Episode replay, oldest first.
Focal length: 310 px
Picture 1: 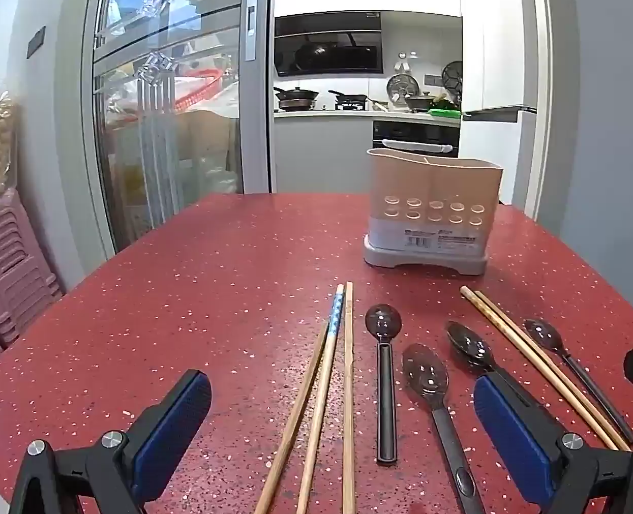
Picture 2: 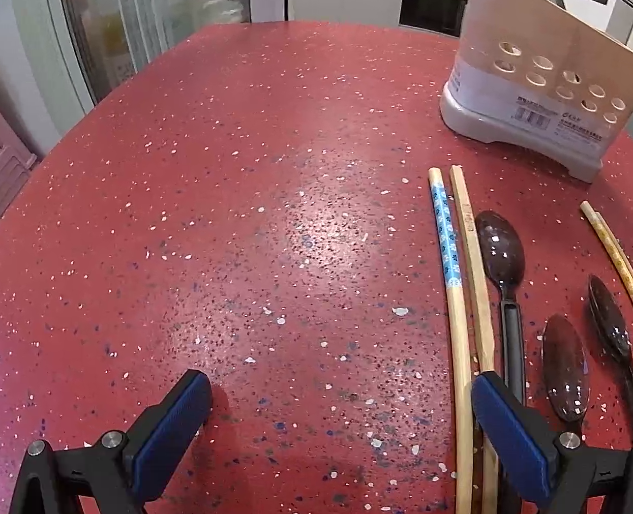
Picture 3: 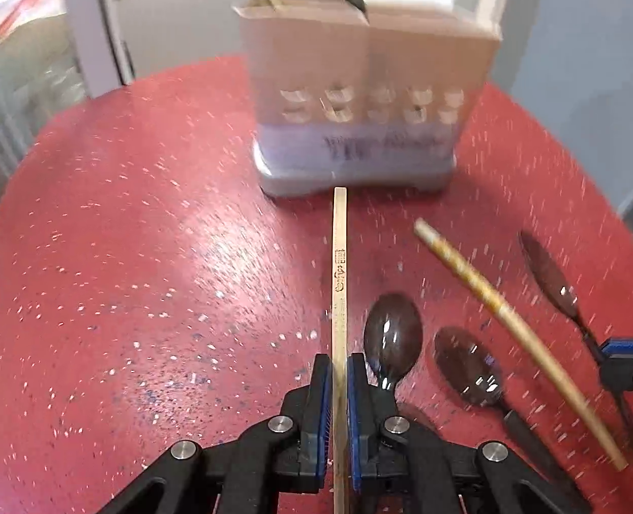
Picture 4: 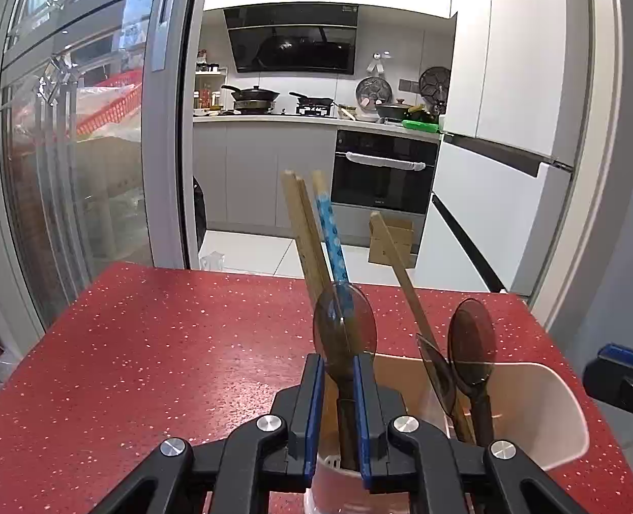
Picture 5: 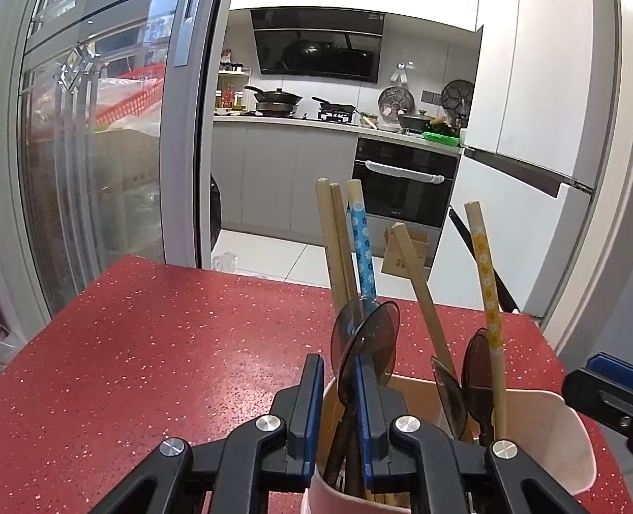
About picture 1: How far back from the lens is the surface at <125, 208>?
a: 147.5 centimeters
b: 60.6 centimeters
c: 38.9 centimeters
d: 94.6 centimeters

d

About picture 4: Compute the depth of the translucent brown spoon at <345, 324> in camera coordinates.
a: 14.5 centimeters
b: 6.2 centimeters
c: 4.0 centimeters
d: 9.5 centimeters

a

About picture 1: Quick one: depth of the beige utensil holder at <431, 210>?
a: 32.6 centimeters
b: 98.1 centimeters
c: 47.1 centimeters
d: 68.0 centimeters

a

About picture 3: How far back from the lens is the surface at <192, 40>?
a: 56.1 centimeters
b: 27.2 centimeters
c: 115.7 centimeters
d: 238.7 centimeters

c

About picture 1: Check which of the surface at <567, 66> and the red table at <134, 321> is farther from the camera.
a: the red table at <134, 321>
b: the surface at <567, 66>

b

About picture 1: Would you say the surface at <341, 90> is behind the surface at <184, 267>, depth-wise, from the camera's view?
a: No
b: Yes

b

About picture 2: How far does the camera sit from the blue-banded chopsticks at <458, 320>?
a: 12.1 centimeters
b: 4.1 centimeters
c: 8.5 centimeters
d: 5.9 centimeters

a

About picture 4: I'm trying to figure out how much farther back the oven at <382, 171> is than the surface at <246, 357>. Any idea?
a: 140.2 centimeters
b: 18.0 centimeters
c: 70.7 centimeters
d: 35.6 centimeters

a

